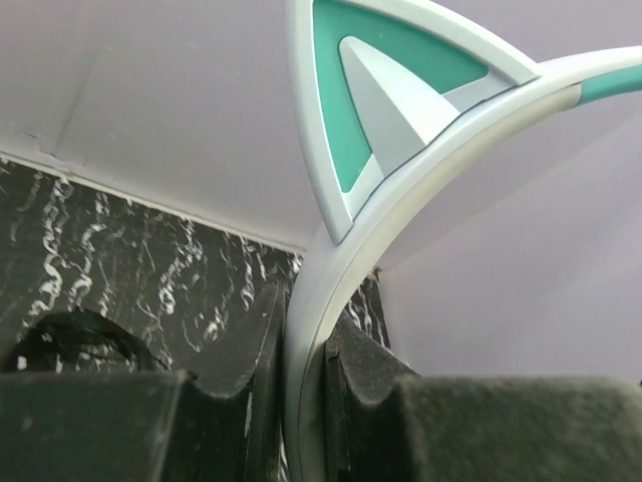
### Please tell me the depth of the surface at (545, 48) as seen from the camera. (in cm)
Estimated at 65.2 cm.

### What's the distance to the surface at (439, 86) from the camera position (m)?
I'd say 0.089 m.

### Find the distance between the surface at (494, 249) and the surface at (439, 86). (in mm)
About 900 mm.

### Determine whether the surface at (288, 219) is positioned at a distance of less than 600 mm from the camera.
no

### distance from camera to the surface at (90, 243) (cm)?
That's 66.2 cm.

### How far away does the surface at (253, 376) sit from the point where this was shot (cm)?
7.7 cm, roughly.

